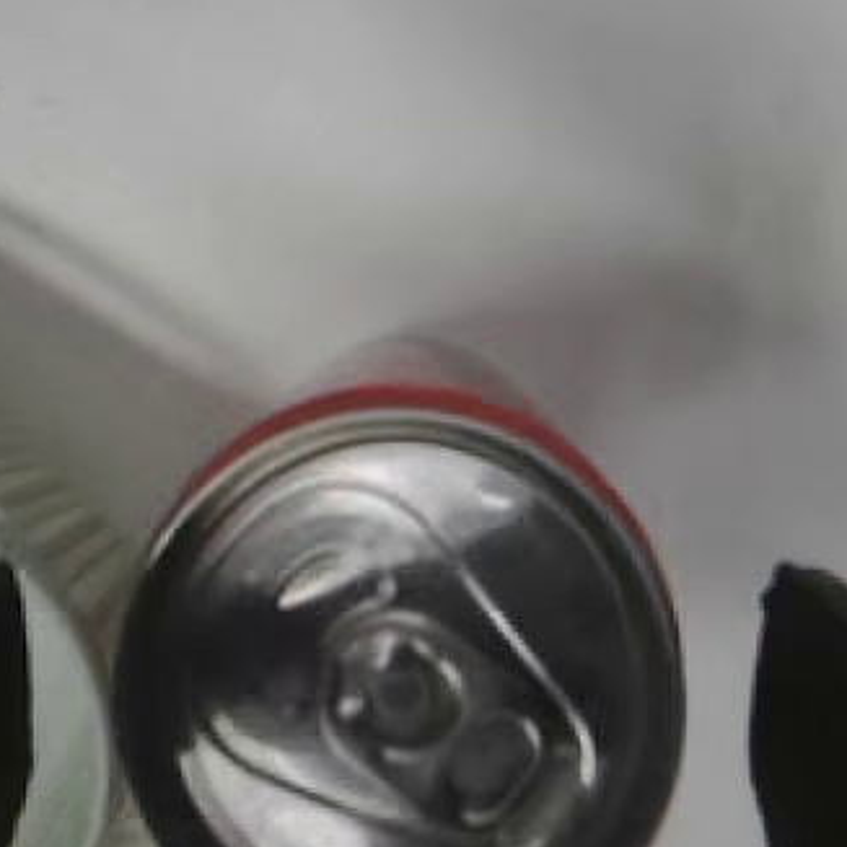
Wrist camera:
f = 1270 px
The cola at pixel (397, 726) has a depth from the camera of 4.3 inches.
